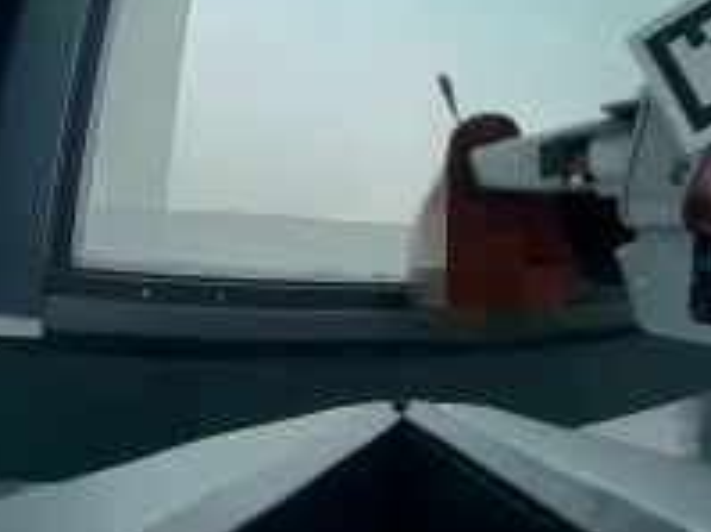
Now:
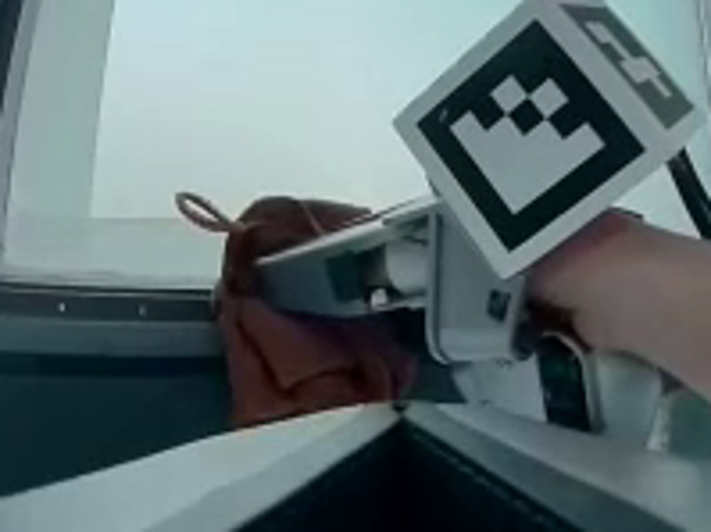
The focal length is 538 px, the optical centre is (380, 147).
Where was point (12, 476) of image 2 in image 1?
[93, 452]
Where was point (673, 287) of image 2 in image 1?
moved
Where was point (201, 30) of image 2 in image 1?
[270, 36]
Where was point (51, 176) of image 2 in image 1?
[130, 172]
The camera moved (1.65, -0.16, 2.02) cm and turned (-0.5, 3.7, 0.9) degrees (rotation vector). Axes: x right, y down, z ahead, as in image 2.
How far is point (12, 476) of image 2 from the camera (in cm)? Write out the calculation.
Match in image 1: (93, 452)
Lens distortion: too large to triangulate
Depth by eye: about 19.5 cm
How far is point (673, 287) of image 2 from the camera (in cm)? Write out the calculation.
Match in image 1: it moved, so can't triangulate
Depth by eye: about 16.0 cm
